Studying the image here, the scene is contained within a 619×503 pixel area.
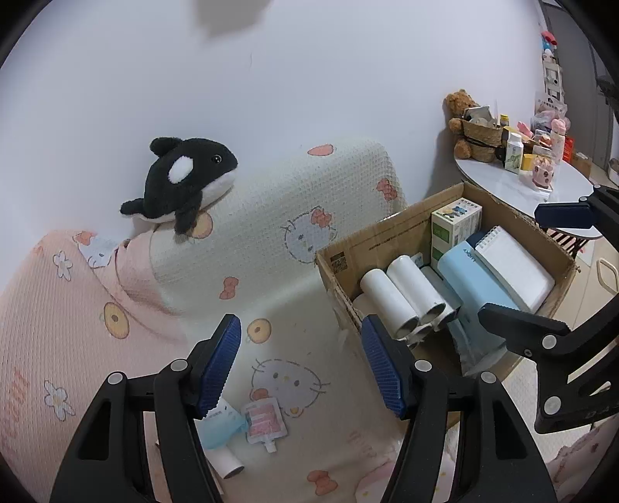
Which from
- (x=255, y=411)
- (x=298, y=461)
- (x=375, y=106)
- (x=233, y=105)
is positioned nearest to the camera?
(x=298, y=461)

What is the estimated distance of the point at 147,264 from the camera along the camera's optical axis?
354mm

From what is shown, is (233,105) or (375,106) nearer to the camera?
(233,105)

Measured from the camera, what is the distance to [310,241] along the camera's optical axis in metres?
0.480

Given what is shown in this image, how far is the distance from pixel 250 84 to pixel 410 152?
1.672 feet

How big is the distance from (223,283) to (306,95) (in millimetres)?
431

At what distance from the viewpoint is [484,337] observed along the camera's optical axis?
0.237 meters

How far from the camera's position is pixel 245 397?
373 millimetres

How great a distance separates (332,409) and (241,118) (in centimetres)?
55.5

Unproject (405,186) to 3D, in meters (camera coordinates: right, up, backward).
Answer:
(0.327, 0.230, -0.704)

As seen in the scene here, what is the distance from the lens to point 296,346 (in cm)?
42.5

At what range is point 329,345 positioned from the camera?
0.409m

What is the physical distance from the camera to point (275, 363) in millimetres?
412

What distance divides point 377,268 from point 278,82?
410 millimetres

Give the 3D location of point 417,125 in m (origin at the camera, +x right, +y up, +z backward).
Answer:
(0.343, 0.403, -0.589)

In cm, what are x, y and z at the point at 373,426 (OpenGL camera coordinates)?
(10.4, -26.0, -28.4)

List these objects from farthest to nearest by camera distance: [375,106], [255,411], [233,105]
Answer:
[375,106] > [233,105] > [255,411]

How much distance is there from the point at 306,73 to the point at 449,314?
52.5 cm

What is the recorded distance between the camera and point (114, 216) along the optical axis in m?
0.380

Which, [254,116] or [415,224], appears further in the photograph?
[254,116]

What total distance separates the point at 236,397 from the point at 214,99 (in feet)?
1.862

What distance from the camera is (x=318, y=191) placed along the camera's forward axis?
1.400 feet

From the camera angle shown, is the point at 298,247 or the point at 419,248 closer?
the point at 419,248
